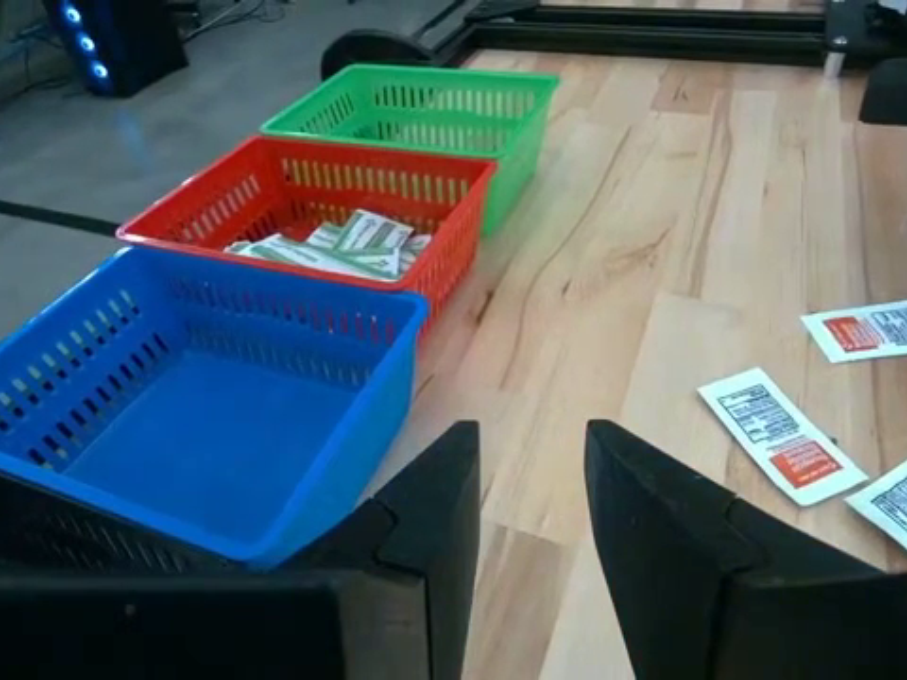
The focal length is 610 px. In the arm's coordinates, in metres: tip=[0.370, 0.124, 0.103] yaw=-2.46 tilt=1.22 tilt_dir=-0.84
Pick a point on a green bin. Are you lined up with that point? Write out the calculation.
Green bin: pixel (420, 114)
Spot straight below the gripper: below the image
Offset right in the image: about -0.061 m
Offset up in the image: about 0.355 m
Image right, in the arm's axes = (cos(yaw), sin(yaw)) = (cos(-2.46), sin(-2.46)) = (-0.777, -0.630)
Image up, in the arm's axes = (-sin(yaw), cos(yaw)) = (0.630, -0.777)
Move = offset right * image right + offset up * image up = -0.061 * (-0.777, -0.630) + 0.355 * (0.630, -0.777) = (0.271, -0.237) m
Target = tip + move = (0.370, 0.124) + (0.271, -0.237) = (0.641, -0.113) m
Length of the move = sqrt(0.271^2 + (-0.237)^2) = 0.360 m
Lined up (within 0.02 m)? 0.360 >= 0.02, so no
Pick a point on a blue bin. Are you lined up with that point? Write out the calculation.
Blue bin: pixel (174, 408)
Spot straight below the gripper: below the image
Offset right in the image: about -0.161 m
Offset up in the image: about 0.118 m
Image right, in the arm's axes = (cos(yaw), sin(yaw)) = (cos(-2.46), sin(-2.46)) = (-0.777, -0.630)
Image up, in the arm's axes = (-sin(yaw), cos(yaw)) = (0.630, -0.777)
Move = offset right * image right + offset up * image up = -0.161 * (-0.777, -0.630) + 0.118 * (0.630, -0.777) = (0.199, 0.010) m
Target = tip + move = (0.370, 0.124) + (0.199, 0.010) = (0.569, 0.134) m
Length of the move = sqrt(0.199^2 + 0.010^2) = 0.199 m
Lined up (within 0.02 m)? 0.199 >= 0.02, so no
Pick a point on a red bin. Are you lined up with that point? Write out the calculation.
Red bin: pixel (316, 223)
Spot straight below the gripper: below the image
Offset right in the image: about -0.122 m
Offset up in the image: about 0.257 m
Image right, in the arm's axes = (cos(yaw), sin(yaw)) = (cos(-2.46), sin(-2.46)) = (-0.777, -0.630)
Image up, in the arm's axes = (-sin(yaw), cos(yaw)) = (0.630, -0.777)
Move = offset right * image right + offset up * image up = -0.122 * (-0.777, -0.630) + 0.257 * (0.630, -0.777) = (0.257, -0.123) m
Target = tip + move = (0.370, 0.124) + (0.257, -0.123) = (0.627, 0.001) m
Length of the move = sqrt(0.257^2 + (-0.123)^2) = 0.285 m
Lined up (within 0.02 m)? 0.285 >= 0.02, so no
